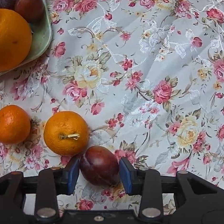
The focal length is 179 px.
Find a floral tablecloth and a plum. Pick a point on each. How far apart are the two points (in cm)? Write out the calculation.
Floral tablecloth: at (167, 56), depth: about 16.9 cm
Plum: at (100, 165), depth: about 14.4 cm
Offset in the image plane: about 12.4 cm
Depth offset = 16.9 - 14.4 = 2.5 cm
Total distance = sqrt(offset in the image plane^2 + depth offset^2) = sqrt(12.4^2 + 2.5^2) = 12.6 cm
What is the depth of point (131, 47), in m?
0.173
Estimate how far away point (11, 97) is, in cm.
18.7
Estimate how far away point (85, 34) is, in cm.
17.9
